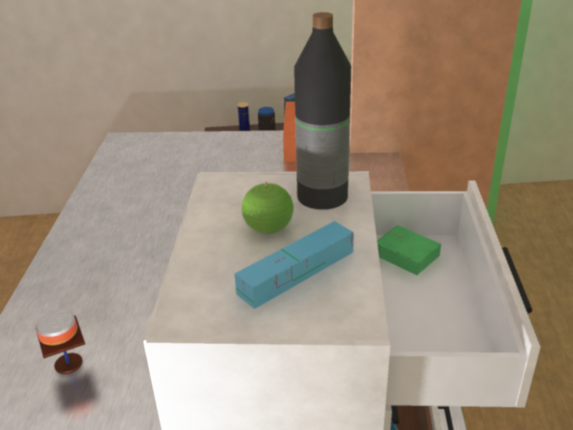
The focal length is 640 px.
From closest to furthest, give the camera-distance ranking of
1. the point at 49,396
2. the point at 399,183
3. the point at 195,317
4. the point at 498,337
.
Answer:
1. the point at 195,317
2. the point at 498,337
3. the point at 49,396
4. the point at 399,183

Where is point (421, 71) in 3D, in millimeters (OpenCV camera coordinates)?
(454, -483, 2169)

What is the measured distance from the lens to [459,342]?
0.986 metres

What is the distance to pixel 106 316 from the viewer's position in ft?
5.411

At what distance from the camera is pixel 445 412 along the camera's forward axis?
127.7cm

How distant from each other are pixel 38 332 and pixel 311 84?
874mm

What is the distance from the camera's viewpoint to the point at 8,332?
1.611 m

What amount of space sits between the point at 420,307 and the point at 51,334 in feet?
2.709

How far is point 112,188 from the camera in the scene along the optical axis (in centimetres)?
218.8

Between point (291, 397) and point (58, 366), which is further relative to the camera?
point (58, 366)

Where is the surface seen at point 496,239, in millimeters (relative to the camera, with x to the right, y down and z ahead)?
(330, 39, 1011)

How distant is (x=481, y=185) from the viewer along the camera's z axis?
2404 millimetres

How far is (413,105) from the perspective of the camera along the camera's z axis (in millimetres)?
2238

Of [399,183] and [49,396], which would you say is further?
[399,183]

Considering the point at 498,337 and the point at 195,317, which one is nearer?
the point at 195,317

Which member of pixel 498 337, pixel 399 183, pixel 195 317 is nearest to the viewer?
pixel 195 317

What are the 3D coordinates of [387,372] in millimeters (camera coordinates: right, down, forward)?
(131, 204, 837)

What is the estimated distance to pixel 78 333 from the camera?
146.3 centimetres

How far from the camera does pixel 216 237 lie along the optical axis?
3.345ft

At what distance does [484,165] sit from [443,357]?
1.648 m

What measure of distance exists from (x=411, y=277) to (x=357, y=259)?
0.198 m

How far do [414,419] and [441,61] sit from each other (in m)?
1.263

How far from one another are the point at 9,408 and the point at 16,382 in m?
0.077
